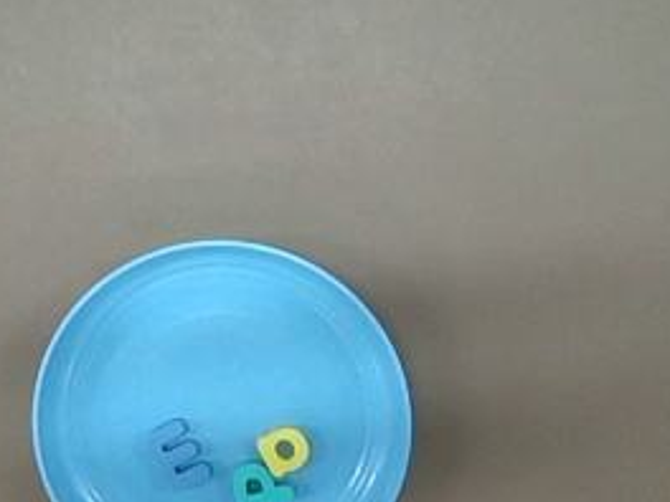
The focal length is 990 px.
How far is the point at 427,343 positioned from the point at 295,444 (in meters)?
0.089

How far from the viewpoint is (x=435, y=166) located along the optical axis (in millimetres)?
524

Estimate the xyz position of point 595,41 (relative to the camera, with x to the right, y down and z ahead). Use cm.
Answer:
(13.0, -10.5, 52.4)

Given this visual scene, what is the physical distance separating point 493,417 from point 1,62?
12.67 inches

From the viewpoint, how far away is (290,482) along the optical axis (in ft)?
1.724

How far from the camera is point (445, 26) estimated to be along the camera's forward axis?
0.518m

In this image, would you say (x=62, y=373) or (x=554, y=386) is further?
(x=554, y=386)

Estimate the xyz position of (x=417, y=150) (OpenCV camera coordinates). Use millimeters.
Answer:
(41, -51, 523)

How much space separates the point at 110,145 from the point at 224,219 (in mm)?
71

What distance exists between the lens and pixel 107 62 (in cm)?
50.8

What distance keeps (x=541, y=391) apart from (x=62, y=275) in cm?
26.4

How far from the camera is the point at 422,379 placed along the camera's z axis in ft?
1.749

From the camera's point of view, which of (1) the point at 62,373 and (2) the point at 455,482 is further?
(2) the point at 455,482

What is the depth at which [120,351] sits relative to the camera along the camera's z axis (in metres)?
0.512

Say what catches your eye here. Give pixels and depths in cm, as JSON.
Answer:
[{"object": "round shallow medium-blue plate", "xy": [92, 361], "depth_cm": 50.9}]

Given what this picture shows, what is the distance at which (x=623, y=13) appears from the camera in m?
0.524

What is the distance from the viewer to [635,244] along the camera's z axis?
1.755 feet
